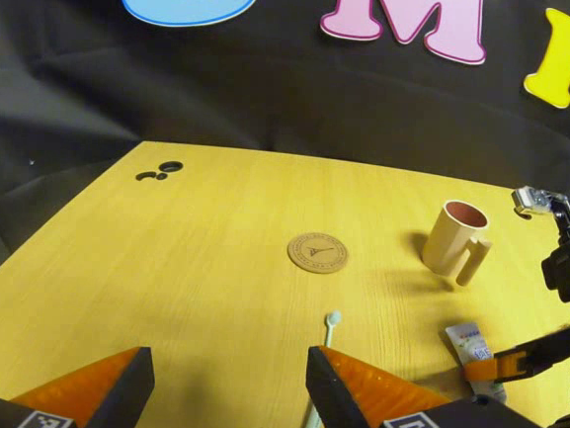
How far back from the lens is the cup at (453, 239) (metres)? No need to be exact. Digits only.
0.40
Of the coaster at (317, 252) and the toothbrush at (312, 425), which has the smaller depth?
toothbrush
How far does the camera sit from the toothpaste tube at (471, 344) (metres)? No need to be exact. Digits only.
0.31
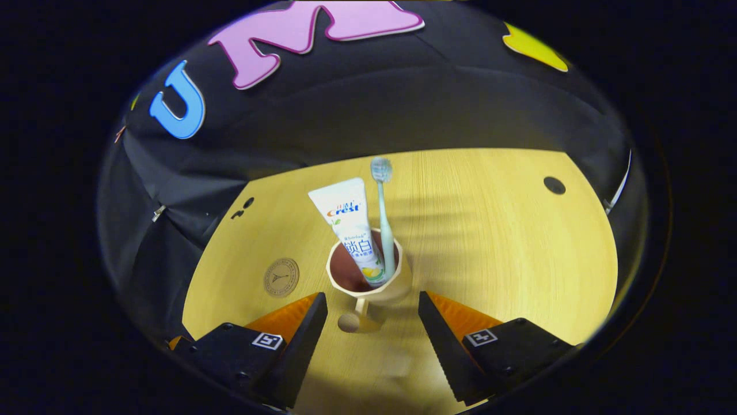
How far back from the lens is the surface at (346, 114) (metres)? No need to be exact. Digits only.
0.32
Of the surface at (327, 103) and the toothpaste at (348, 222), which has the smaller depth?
toothpaste at (348, 222)
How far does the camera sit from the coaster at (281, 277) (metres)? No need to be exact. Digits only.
0.31
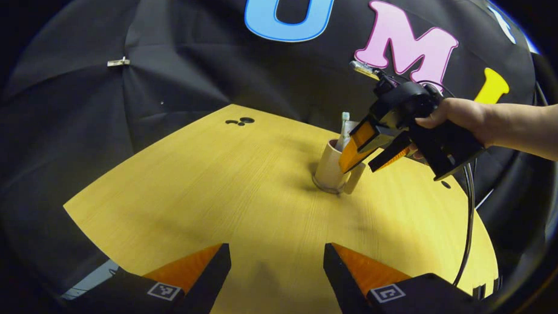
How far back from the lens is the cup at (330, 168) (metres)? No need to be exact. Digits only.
0.39
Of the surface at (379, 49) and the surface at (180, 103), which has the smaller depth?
surface at (379, 49)
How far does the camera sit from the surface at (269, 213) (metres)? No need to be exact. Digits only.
0.32
